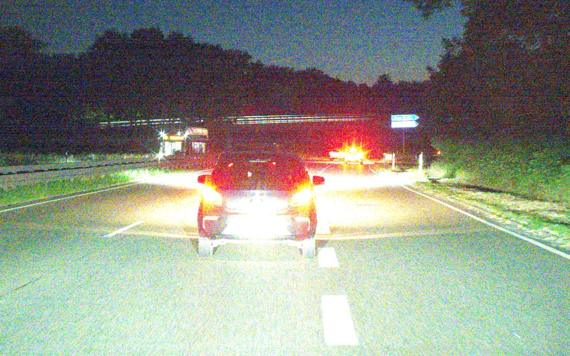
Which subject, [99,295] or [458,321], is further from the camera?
[99,295]

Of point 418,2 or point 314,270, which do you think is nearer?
point 314,270

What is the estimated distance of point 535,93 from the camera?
116ft

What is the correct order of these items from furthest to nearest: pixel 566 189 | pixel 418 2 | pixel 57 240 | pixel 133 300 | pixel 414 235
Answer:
pixel 418 2
pixel 566 189
pixel 414 235
pixel 57 240
pixel 133 300

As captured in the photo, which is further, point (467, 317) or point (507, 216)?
point (507, 216)

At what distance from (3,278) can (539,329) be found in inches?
257

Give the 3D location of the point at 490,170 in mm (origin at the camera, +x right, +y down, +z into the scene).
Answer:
(8858, -311, 52498)

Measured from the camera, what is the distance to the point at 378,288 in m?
13.4

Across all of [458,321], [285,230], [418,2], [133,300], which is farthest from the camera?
[418,2]

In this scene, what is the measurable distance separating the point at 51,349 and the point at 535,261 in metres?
8.89

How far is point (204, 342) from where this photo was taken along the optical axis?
9.64 m

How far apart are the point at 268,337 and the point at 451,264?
21.8 feet

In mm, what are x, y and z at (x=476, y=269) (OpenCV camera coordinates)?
(2462, 1160, 15605)

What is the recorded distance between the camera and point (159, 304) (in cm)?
1198

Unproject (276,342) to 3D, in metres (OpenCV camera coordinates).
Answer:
(-0.07, 1.30, 9.66)

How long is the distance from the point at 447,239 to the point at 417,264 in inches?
170

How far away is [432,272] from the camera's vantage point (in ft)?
49.8

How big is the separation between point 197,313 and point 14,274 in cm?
392

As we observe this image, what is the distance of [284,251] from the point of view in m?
15.7

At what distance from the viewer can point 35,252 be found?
681 inches

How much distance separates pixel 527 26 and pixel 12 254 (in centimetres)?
2416

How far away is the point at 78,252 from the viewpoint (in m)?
17.3

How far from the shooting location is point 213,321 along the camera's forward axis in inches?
427
